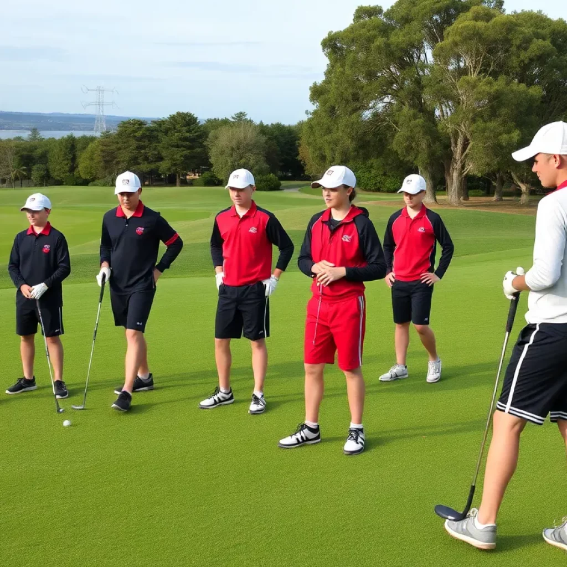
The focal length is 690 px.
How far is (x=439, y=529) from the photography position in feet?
12.8

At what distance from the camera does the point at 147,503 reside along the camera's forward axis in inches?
167

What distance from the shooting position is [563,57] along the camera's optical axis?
140ft

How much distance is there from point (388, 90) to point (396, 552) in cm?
4227

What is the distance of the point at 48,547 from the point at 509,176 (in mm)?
53742

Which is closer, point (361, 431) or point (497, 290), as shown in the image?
point (361, 431)

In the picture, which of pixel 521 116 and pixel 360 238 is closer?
pixel 360 238

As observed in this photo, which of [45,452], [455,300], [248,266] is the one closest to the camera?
[45,452]

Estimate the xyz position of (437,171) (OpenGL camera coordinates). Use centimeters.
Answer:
(1034, 748, -4650)

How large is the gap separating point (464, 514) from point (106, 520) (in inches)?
80.6

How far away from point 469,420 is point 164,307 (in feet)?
19.6

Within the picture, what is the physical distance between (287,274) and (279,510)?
1100cm

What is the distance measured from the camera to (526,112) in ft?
128

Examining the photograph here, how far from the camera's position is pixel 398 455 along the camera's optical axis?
4992 mm

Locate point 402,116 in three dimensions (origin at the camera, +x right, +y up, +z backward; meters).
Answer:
(6.94, 9.76, -40.53)

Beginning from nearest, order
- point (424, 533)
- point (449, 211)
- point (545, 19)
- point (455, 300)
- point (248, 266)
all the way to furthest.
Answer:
1. point (424, 533)
2. point (248, 266)
3. point (455, 300)
4. point (449, 211)
5. point (545, 19)

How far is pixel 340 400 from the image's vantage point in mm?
6398

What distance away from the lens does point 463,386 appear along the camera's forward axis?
6730 millimetres

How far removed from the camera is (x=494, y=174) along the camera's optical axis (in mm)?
54000

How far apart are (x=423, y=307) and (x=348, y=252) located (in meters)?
2.03

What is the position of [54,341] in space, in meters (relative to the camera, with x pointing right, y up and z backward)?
(-2.24, -0.57, -6.79)

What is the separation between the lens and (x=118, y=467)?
4832mm

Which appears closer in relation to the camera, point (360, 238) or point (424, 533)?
point (424, 533)
